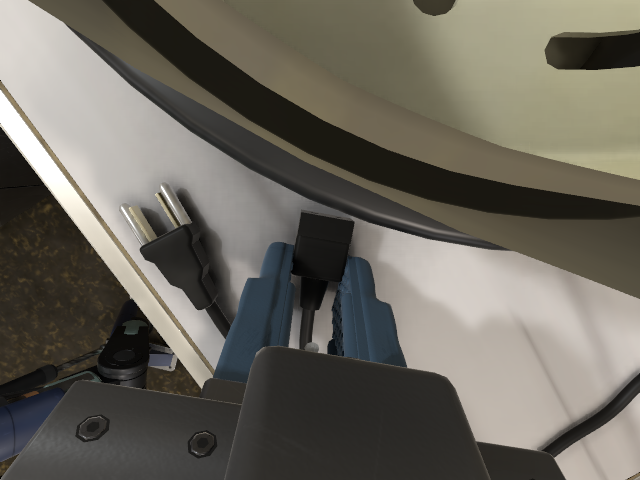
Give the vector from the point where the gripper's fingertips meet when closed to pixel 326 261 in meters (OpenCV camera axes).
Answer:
(0.005, -0.007, -0.012)

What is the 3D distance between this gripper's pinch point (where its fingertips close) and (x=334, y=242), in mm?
21

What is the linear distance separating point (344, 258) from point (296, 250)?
0.064 ft

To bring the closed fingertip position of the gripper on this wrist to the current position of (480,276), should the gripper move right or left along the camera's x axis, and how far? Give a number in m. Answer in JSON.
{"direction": "right", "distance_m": 0.079}

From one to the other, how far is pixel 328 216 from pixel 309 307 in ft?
0.128

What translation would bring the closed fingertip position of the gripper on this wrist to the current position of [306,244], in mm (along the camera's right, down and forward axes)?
(-3, -14, -13)

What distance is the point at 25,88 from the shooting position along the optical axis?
0.484 feet

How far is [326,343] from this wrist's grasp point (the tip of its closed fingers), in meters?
0.040

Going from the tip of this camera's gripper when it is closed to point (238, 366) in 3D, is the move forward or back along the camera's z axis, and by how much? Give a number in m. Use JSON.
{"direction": "back", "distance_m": 0.069}

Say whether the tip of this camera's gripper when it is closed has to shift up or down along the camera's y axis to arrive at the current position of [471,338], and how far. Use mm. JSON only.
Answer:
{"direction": "down", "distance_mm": 33}

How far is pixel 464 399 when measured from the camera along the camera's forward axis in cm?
18.7

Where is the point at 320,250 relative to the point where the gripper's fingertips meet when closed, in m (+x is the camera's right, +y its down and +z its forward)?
(0.003, -0.012, -0.012)

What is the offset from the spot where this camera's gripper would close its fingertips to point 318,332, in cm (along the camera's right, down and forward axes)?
(0.2, 2.9, 1.8)

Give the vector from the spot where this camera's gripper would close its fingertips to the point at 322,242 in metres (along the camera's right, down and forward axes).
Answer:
(0.003, -0.015, -0.013)

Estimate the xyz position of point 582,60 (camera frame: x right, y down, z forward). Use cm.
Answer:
(9.2, -6.3, 12.7)

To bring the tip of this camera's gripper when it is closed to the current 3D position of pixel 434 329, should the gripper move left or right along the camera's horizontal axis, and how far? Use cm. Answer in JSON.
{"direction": "right", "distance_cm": 5.9}

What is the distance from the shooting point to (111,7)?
4.2cm

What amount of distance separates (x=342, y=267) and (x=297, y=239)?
0.021 m

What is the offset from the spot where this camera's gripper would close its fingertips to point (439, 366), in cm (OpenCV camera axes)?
(6.2, 4.8, 2.5)

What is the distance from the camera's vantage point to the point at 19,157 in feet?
2.029
